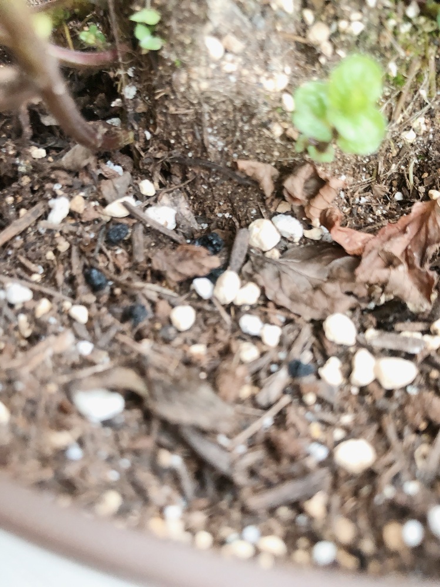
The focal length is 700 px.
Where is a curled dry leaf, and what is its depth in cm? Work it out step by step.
Location: (309, 280)
Opposite edges: (243, 269), (364, 287)
Size in the image = sqrt((364 - 243)^2 + (287 - 269)^2) = 122 px
Physical size: about 2.2 cm
Distance = focal length * physical size / size in the image = 700 * 2.2 / 122 = 12.6 cm
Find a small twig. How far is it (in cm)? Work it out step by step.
Location: (214, 168)
Opposite edges: (170, 157), (257, 183)
Size in the image = sqrt((257 - 170)^2 + (183 - 157)^2) = 91 px
Physical size: about 1.7 cm
Distance = focal length * physical size / size in the image = 700 * 1.7 / 91 = 13.1 cm
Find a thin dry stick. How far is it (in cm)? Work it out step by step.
Location: (406, 89)
Opposite edges: (393, 121), (417, 57)
Size in the image = sqrt((417 - 393)^2 + (121 - 57)^2) = 68 px
Physical size: about 1.3 cm
Distance = focal length * physical size / size in the image = 700 * 1.3 / 68 = 13.4 cm
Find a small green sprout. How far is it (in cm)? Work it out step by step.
Location: (341, 111)
Opposite edges: (311, 156), (375, 61)
Size in the image = sqrt((375 - 311)^2 + (156 - 61)^2) = 115 px
Physical size: about 1.9 cm
Distance = focal length * physical size / size in the image = 700 * 1.9 / 115 = 11.6 cm
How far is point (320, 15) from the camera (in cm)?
12.2
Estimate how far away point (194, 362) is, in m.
0.114
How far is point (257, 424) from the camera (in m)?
0.111
